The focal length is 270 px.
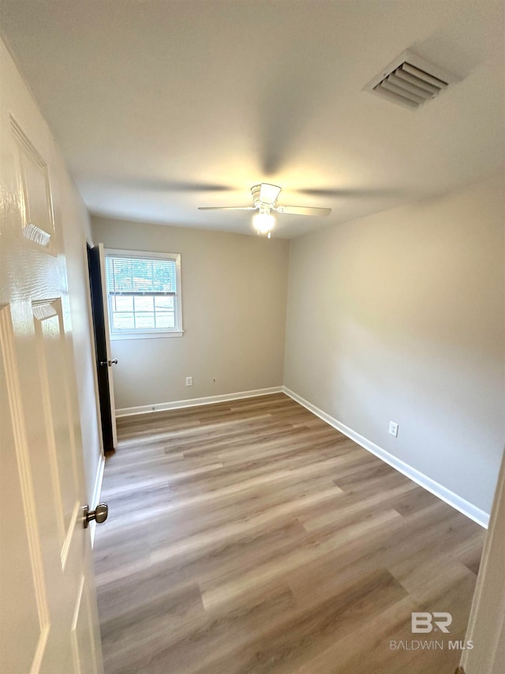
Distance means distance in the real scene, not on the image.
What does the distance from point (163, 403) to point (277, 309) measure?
210 cm

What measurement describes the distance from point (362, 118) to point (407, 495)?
2608 millimetres

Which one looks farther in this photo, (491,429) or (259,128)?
(491,429)

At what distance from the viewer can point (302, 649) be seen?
1.24 m

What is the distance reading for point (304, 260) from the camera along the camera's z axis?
3.71 m

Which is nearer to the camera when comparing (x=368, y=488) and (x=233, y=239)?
(x=368, y=488)

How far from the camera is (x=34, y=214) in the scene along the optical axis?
1.84 ft

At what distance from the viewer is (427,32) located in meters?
0.83

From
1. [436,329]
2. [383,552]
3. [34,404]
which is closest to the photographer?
[34,404]

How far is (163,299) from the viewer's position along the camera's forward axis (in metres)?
3.42

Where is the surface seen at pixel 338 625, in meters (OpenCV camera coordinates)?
(0.43, 1.43, 1.33)

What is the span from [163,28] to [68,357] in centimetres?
105

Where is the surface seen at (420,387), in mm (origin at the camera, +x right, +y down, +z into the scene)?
(1458, 437, 2324)

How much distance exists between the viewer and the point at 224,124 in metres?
1.27

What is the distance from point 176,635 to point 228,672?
0.28 metres

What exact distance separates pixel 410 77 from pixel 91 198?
2438 millimetres

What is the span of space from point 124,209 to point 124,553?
112 inches

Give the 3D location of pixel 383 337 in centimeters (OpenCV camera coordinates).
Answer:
(129, 0, 263)

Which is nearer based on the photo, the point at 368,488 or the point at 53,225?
the point at 53,225

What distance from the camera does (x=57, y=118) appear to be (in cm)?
125

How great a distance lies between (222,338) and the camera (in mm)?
3820

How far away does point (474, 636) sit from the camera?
0.61 m

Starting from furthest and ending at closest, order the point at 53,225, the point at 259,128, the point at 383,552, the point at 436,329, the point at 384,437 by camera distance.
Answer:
the point at 384,437 → the point at 436,329 → the point at 383,552 → the point at 259,128 → the point at 53,225
